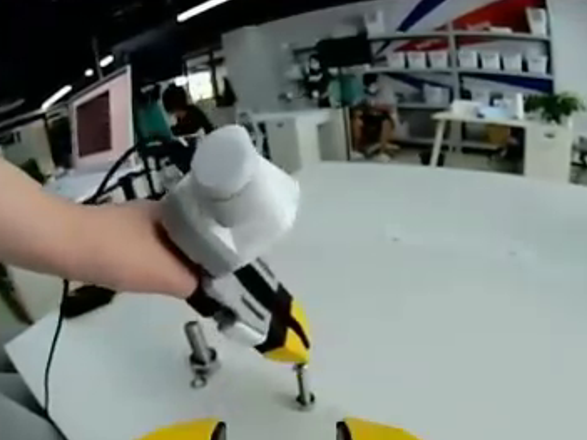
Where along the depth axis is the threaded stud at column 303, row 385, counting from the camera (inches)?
Approx. 12.1in.
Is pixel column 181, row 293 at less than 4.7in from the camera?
Nope.
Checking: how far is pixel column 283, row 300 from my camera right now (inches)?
Approx. 11.6in.
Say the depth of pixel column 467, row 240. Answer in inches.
Approx. 24.1in.
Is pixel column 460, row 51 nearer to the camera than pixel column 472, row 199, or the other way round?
Pixel column 472, row 199.
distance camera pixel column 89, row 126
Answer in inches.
Approx. 32.8in.
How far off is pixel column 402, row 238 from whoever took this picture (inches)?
Approx. 25.5in.
